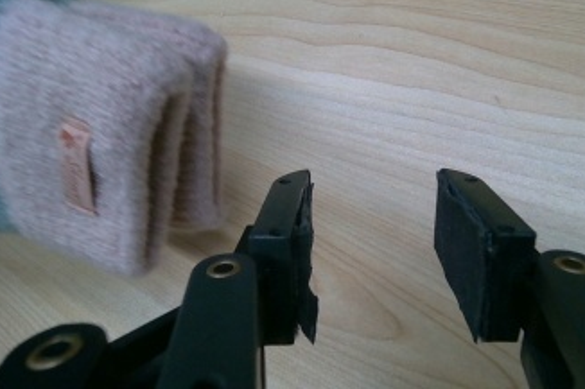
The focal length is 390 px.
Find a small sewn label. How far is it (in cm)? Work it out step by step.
Pixel: (74, 137)
Edge pixels: (74, 118), (78, 208)
Span in pixels = √((78 - 74)² + (208 - 118)²) = 90 px
Real span ≈ 2.8 cm
Depth = focal length · real span / span in pixels = 390 · 2.8 / 90 = 12.1 cm
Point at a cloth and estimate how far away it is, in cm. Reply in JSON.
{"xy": [92, 76], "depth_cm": 11.0}
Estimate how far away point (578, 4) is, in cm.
17.5
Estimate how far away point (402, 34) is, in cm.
19.3
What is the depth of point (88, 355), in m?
0.05
